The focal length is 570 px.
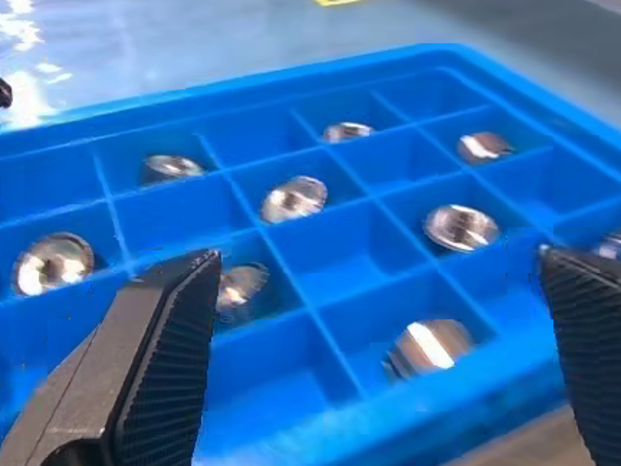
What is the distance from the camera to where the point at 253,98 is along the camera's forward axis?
0.323 meters

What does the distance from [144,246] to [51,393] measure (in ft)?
0.699

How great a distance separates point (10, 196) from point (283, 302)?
153mm

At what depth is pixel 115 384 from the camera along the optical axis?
6.7 cm

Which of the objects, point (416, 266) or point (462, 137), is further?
point (462, 137)

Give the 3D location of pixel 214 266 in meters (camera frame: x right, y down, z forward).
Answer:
(-0.017, 0.006, 0.104)

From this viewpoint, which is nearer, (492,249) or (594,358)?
(594,358)

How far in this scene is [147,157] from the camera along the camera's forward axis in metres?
0.306

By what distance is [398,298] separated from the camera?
23.1 cm

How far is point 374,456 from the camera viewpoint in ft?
0.536

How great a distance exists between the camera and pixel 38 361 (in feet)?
0.733

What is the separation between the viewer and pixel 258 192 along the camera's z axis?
0.289 m

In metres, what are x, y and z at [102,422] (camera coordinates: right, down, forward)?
(-0.022, 0.020, 0.062)

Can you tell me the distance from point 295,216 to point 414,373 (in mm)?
101

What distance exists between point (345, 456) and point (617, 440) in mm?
88

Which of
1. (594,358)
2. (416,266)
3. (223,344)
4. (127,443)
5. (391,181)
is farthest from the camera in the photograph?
(391,181)

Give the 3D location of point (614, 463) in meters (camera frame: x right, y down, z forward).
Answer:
(0.043, 0.033, 0.081)

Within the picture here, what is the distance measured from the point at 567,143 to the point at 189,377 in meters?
0.277

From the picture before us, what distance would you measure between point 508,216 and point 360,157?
0.281 ft

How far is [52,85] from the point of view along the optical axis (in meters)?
0.477

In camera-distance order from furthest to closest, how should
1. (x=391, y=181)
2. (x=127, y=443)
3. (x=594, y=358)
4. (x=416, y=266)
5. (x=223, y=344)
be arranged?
(x=391, y=181) > (x=416, y=266) > (x=223, y=344) > (x=594, y=358) > (x=127, y=443)

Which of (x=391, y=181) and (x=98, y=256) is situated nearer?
(x=98, y=256)

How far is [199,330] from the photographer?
0.090 meters
